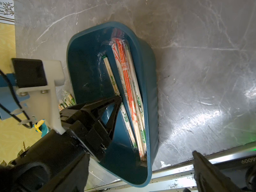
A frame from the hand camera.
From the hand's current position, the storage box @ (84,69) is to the left.
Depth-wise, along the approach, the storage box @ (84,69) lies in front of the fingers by 147 millimetres.
